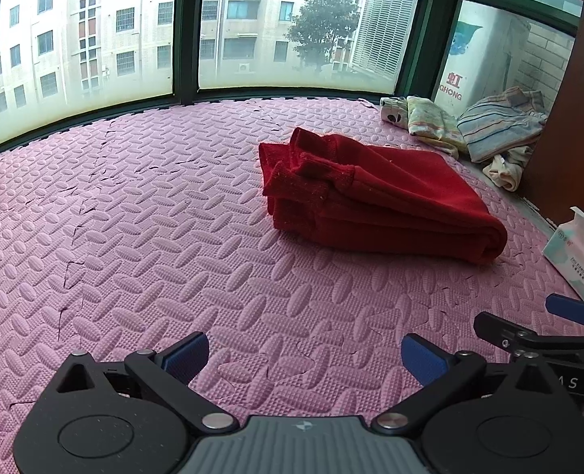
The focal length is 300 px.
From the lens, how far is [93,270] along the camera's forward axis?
0.751 ft

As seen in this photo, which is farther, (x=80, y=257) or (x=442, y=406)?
(x=80, y=257)

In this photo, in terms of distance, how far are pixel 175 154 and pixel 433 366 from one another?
41.3 cm

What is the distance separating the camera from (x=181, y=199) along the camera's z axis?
0.317 meters

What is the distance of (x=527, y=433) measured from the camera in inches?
1.53

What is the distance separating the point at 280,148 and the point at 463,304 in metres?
0.225

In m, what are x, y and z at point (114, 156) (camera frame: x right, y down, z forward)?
(-0.273, -0.128, 0.391)

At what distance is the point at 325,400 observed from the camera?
0.549 feet

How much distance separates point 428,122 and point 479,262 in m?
0.393

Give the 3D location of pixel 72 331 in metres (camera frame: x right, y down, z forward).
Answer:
(-0.174, 0.069, 0.180)

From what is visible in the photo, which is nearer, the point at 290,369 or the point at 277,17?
the point at 290,369

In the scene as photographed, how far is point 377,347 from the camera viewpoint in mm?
201

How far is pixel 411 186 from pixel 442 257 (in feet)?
0.267

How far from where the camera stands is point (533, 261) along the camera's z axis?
0.299 meters

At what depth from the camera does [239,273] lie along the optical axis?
0.244m

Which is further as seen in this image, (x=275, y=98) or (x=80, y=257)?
(x=275, y=98)

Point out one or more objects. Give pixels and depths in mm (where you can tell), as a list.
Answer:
- green-framed windows [187, 40]
- red fleece garment [381, 205]: 244 mm
- pink textured foam floor mat [143, 221]: 284 mm

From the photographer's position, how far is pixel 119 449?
0.136 feet
